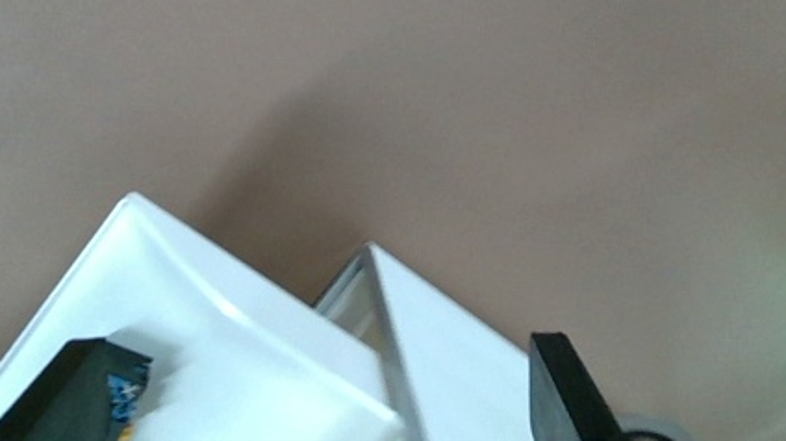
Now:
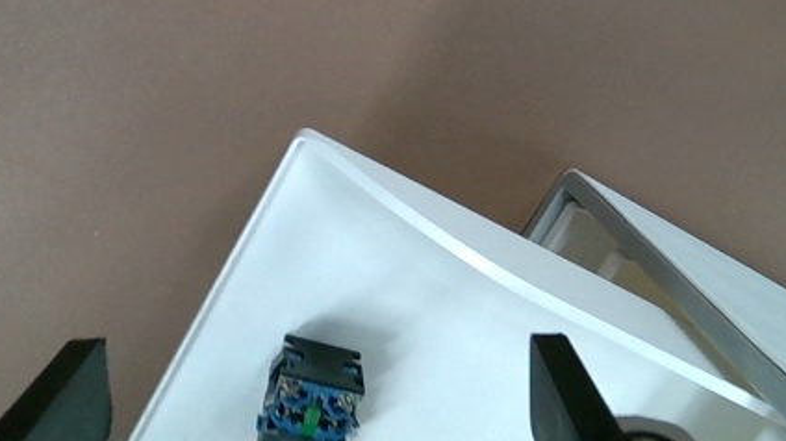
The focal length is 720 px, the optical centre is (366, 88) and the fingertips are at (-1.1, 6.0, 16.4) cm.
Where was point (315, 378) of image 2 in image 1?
[113, 372]
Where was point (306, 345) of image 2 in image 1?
[112, 347]
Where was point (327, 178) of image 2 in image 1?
[141, 230]
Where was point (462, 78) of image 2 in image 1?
[291, 160]
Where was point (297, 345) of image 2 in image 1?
[107, 347]
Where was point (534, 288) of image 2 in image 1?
[263, 329]
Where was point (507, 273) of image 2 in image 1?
[243, 315]
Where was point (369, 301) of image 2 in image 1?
[164, 321]
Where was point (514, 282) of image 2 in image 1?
[247, 323]
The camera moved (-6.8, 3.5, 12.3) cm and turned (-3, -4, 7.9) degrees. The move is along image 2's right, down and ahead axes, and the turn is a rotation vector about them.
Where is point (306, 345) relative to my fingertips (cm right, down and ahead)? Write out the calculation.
Match in image 1: (112, 347)
Lens distortion: small
Corrected for the turn = (112, 347) rotated by (3, 4, -7.9) degrees = (205, 328)
Disparity in x = 205 − 306 = -101 px
Pixels from centre = 205 − 366 = -161 px
Depth = (focal length × move right − pixels from centre × move ahead) ÷ disparity = (720 × (-6.8) − (-161) × 12.3) ÷ (-101) = (-4896 − (-1980.3)) ÷ (-101) = -2915.7 ÷ (-101) = 28.9 cm
Right of the camera = (x − centre x) × depth ÷ focal length = (306 − 366) × 28.9 ÷ 720 = -2.4 cm
Down from the camera = (y − centre y) × depth ÷ focal length = (345 − 88) × 28.9 ÷ 720 = 10.3 cm
Offset = (right, down, depth) − fingertips = (-2.4, 10.3, 28.9) − (-1.1, 6.0, 16.4) = (-1.3, 4.3, 12.5) cm
Would the fingertips close on that exact spot? no
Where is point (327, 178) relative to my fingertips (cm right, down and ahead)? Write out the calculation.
Match in image 1: (141, 230)
Lens distortion: small
Corrected for the turn = (141, 230) rotated by (3, 4, -7.9) degrees = (215, 214)
Disparity in x = 215 − 327 = -112 px
Pixels from centre = 215 − 366 = -151 px
Depth = (focal length × move right − pixels from centre × move ahead) ÷ disparity = (720 × (-6.8) − (-151) × 12.3) ÷ (-112) = (-4896 − (-1857.3)) ÷ (-112) = -3038.7 ÷ (-112) = 27.1 cm
Right of the camera = (x − centre x) × depth ÷ focal length = (327 − 366) × 27.1 ÷ 720 = -1.5 cm
Down from the camera = (y − centre y) × depth ÷ focal length = (178 − 88) × 27.1 ÷ 720 = 3.4 cm
Offset = (right, down, depth) − fingertips = (-1.5, 3.4, 27.1) − (-1.1, 6.0, 16.4) = (-0.4, -2.6, 10.7) cm
Would the fingertips close on that exact spot? no
